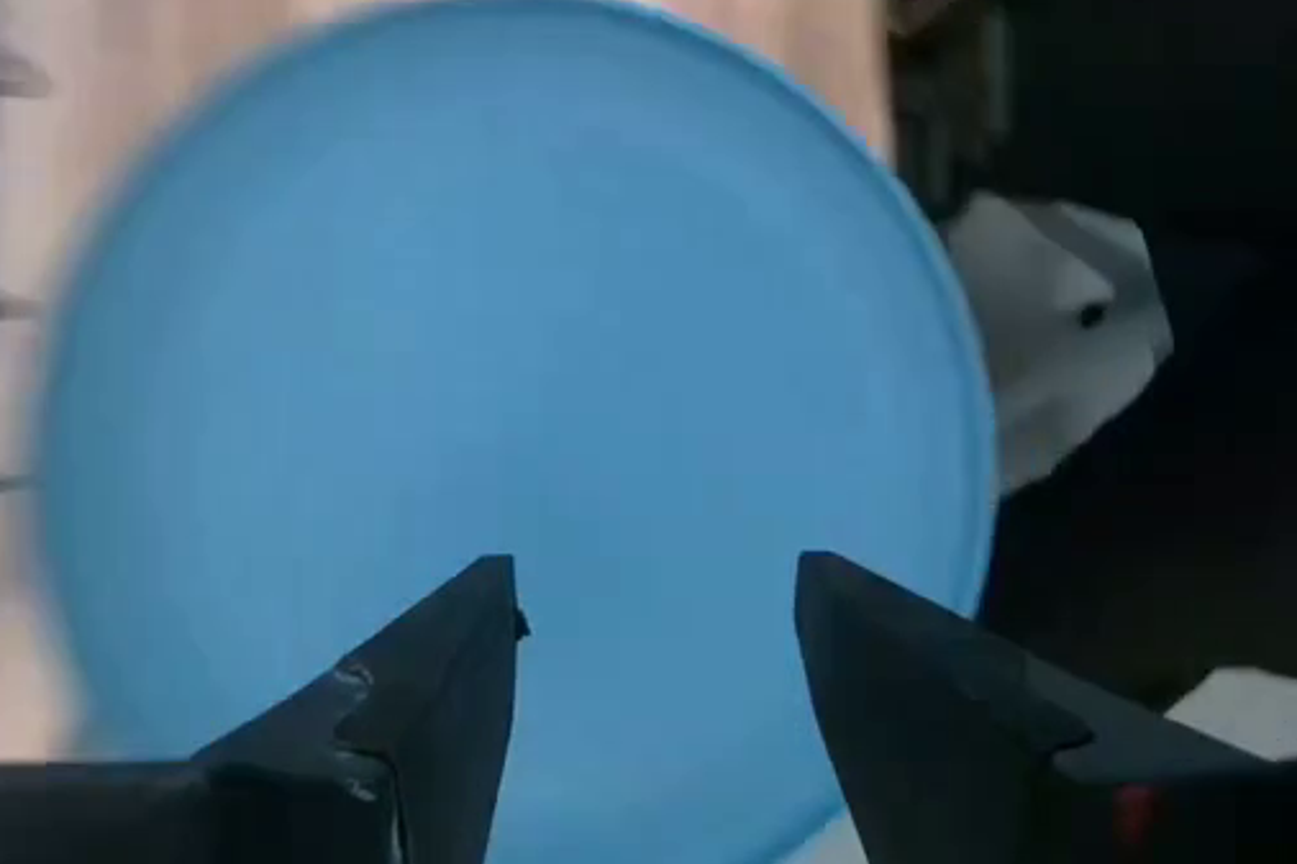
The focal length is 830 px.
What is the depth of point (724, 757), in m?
0.236
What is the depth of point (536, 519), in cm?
23.8
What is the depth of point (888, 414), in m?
0.242
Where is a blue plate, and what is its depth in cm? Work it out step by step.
Position in the image: (503, 342)
Edges: (76, 273), (974, 609)
Span in pixels = sqrt((974 - 76)^2 + (609 - 273)^2) = 959 px
Real span ≈ 26.6 cm
Distance = focal length * real span / span in pixels = 830 * 26.6 / 959 = 23.0 cm
